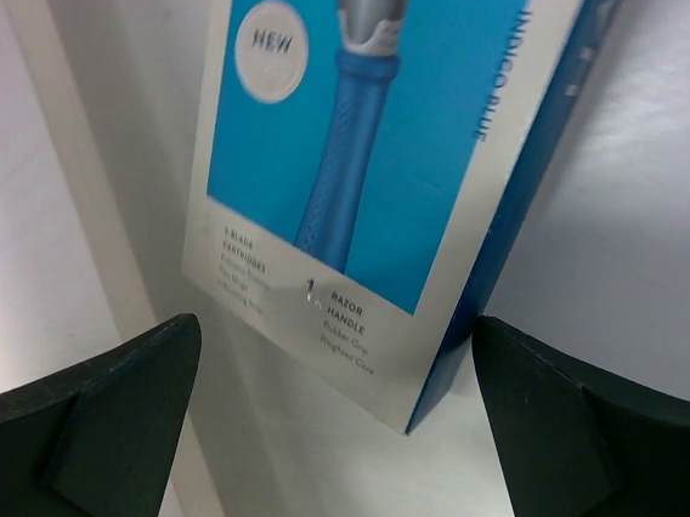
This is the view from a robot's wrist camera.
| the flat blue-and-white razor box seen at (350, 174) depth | 0.129 metres |
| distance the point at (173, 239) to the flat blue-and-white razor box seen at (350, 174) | 0.154 metres |
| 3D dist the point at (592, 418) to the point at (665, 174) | 0.075 metres |
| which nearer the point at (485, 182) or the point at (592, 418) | The point at (592, 418) |
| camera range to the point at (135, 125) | 0.247 metres |
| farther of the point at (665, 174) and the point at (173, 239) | The point at (173, 239) |
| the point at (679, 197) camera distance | 0.120 metres |
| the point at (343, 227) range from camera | 0.134 metres |
